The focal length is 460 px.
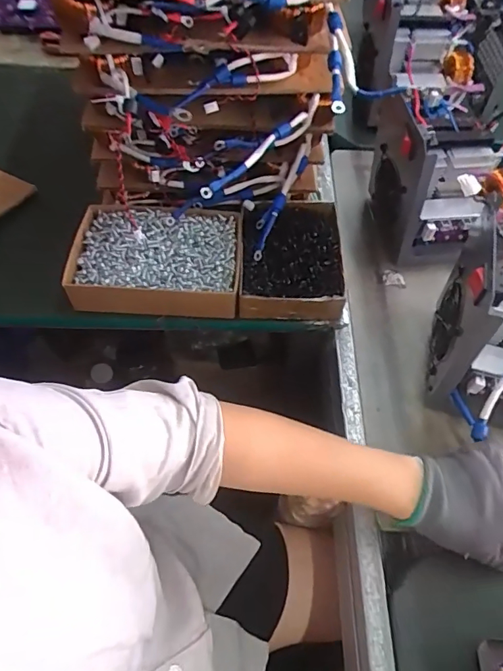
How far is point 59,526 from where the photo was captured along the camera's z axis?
0.915 feet

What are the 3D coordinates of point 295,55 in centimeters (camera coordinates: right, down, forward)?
(4.9, -31.0, 51.1)

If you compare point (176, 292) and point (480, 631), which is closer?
point (480, 631)

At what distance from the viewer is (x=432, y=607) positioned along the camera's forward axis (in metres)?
0.43

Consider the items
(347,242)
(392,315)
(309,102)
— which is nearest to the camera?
(309,102)

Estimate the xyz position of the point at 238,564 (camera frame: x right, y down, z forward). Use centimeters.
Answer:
(-1.6, 26.9, 54.2)

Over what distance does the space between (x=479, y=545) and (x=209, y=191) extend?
1.408 ft

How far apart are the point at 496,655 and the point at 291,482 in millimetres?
219

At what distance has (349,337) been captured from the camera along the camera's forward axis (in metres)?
0.57

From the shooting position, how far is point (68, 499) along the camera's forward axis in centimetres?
28.6

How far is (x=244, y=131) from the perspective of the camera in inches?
22.41

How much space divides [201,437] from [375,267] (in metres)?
0.37

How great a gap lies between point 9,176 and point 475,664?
82.6 centimetres

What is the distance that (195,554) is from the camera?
1.781ft

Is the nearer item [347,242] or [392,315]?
[392,315]

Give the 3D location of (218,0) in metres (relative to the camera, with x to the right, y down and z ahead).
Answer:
(-0.031, -0.315, 0.434)

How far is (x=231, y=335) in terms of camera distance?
35.05 inches

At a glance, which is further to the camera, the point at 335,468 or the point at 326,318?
the point at 326,318

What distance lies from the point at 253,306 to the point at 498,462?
0.31 m

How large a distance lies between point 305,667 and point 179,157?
0.69m

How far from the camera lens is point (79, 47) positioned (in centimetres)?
48.4

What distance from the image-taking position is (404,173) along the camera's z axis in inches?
21.09

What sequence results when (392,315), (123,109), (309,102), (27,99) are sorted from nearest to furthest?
(123,109) < (309,102) < (392,315) < (27,99)
